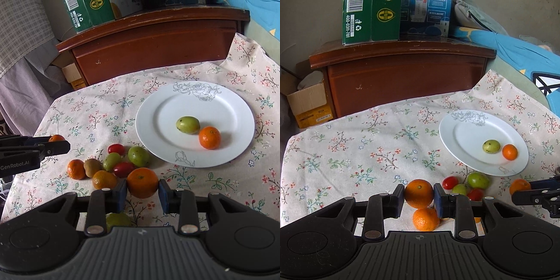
I need to know which of the small orange seen at (210, 137) and the white plate seen at (144, 120) is farther from the camera. Answer: Looks like the white plate.
From this vantage point, how far off is the kiwi seen at (92, 167), in inches? Answer: Looks like 9.0 in.
Any idea how far the small orange seen at (210, 137) is from the green fruit seen at (188, 125), in inches? Answer: About 1.6 in, straight-line.
Depth of the spot at pixel (103, 196) from the viewer, in inches? Answer: Approximately 3.5 in.
What distance separates the spot at pixel (143, 63) from the camera, in inches? Answer: Maybe 15.1 in.
Length of the straight line joining the kiwi seen at (92, 167) and the white plate seen at (144, 120), in inches? Answer: About 4.6 in.
How far does the camera sit from the green fruit seen at (188, 125), in inches? Answer: It's about 9.0 in away.
